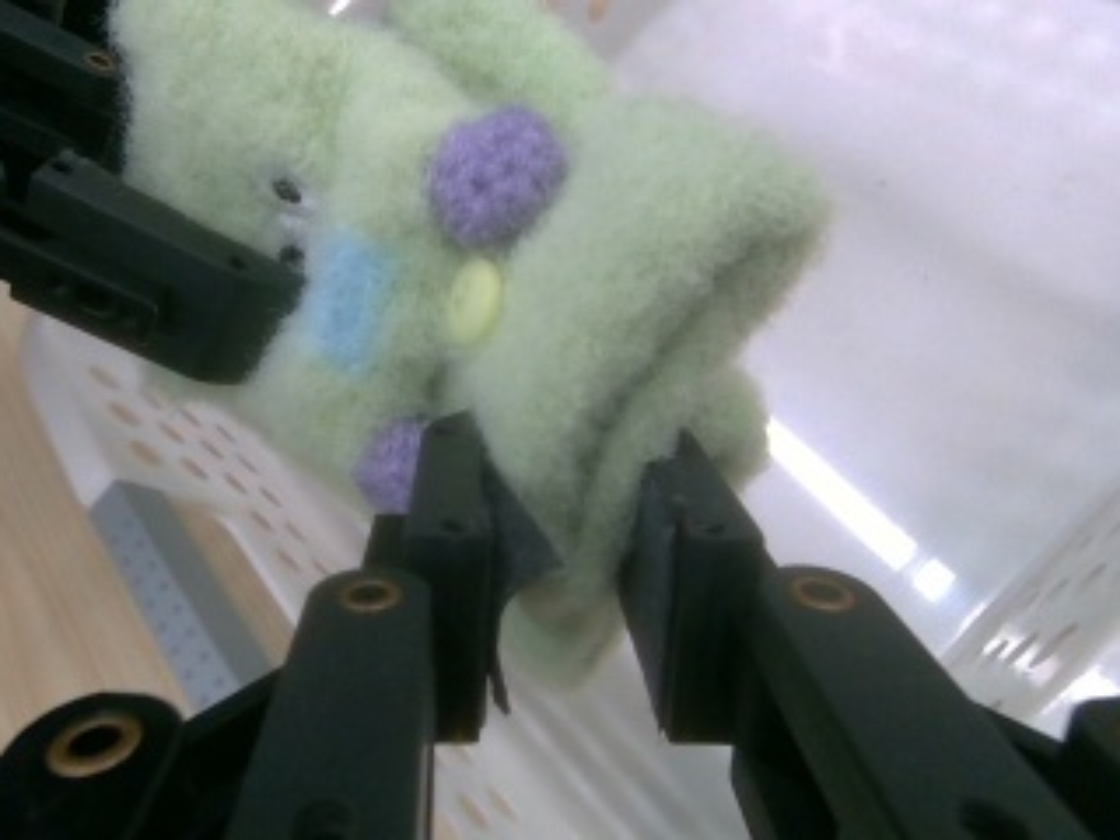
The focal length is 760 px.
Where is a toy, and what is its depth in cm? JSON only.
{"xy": [544, 232], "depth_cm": 8.8}
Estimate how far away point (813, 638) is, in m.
0.062
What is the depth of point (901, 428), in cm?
18.8
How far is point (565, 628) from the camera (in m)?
0.093
